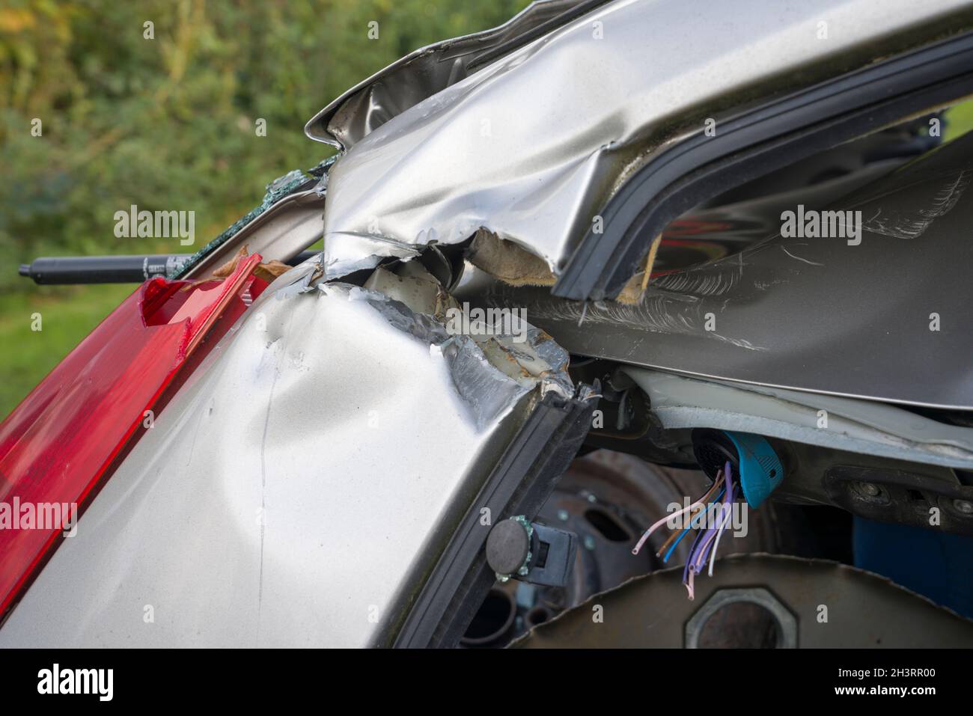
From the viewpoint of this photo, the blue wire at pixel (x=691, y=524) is 1023 millimeters away.
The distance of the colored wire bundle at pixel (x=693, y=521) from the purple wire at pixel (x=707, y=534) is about 14 millimeters.
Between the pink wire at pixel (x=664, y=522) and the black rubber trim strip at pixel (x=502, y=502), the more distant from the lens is the pink wire.
